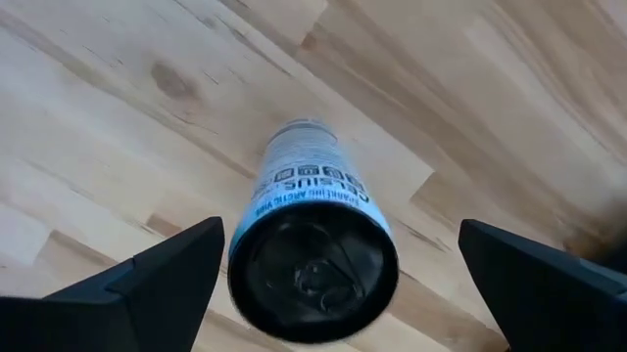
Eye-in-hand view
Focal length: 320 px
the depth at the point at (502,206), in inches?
10.7 inches.

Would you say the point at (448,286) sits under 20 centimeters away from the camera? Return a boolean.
False

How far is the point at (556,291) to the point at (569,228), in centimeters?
28.0 centimeters.

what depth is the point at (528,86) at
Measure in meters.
0.240 meters.

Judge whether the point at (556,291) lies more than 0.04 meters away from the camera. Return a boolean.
True

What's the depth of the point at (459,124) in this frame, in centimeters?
24.7 centimeters.

